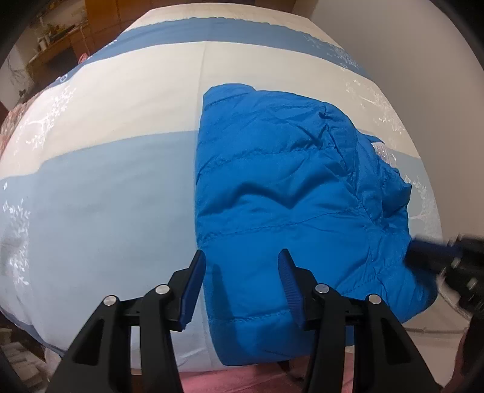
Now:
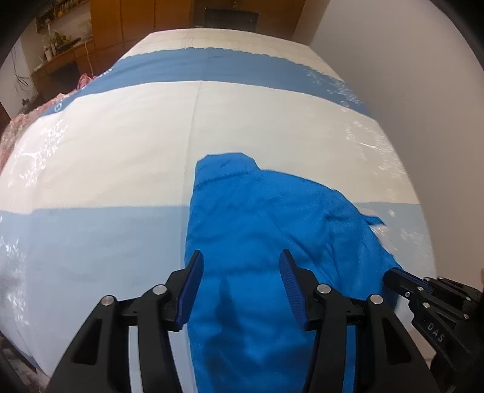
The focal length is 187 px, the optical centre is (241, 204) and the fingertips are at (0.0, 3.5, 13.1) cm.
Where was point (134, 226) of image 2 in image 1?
[146, 154]
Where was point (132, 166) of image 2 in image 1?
[145, 105]
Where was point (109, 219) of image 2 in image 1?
[121, 150]
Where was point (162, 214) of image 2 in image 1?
[175, 139]
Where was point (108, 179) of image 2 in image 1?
[120, 118]
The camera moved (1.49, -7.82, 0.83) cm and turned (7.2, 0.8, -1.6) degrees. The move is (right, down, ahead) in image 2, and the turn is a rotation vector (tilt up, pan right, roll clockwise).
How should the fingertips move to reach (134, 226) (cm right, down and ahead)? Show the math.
Same point in image 1: (146, 154)
Lens distortion: too large to triangulate
Depth ~ 22.6 cm
Right of the camera ~ -14.8 cm
Down from the camera ~ 3.1 cm
Offset = (right, down, depth) - fingertips = (-14.8, 3.1, 22.6) - (0.0, 3.5, 13.1) = (-14.8, -0.4, 9.5) cm
Is that point where the fingertips would close? no
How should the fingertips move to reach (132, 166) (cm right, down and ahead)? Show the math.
Same point in image 1: (145, 105)
Lens distortion: too large to triangulate
Depth ~ 26.1 cm
Right of the camera ~ -17.6 cm
Down from the camera ~ -6.1 cm
Offset = (right, down, depth) - fingertips = (-17.6, -6.1, 26.1) - (0.0, 3.5, 13.1) = (-17.6, -9.6, 13.0) cm
Is that point where the fingertips would close? no
